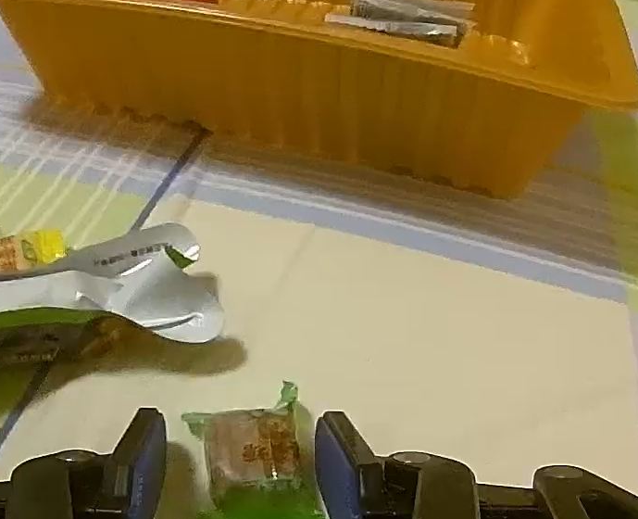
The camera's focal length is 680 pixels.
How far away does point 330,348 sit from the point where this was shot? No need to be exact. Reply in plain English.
Point 330,348 is at a depth of 20 centimeters.
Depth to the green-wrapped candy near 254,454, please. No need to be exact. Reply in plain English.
Seen from the camera, the green-wrapped candy near 254,454 lies at a depth of 14 centimeters.
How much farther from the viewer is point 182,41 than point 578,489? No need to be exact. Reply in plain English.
Taking point 578,489 as the reference, point 182,41 is farther away by 16 centimeters.
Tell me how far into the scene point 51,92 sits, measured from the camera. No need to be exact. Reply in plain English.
Point 51,92 is at a depth of 29 centimeters.
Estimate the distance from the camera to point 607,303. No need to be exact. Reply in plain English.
The z-distance from the camera to point 607,303 is 22 centimeters.
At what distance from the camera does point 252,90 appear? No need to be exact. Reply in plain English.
Along the camera's viewing axis, point 252,90 is 25 centimeters out.
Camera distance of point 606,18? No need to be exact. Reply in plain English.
The photo places point 606,18 at a depth of 26 centimeters.
